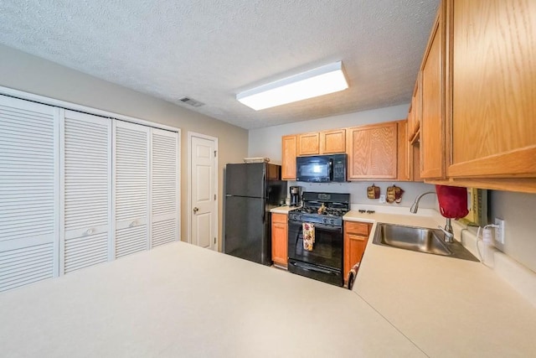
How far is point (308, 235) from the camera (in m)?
2.607
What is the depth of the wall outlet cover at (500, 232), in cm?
107.3
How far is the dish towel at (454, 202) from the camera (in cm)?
137.2
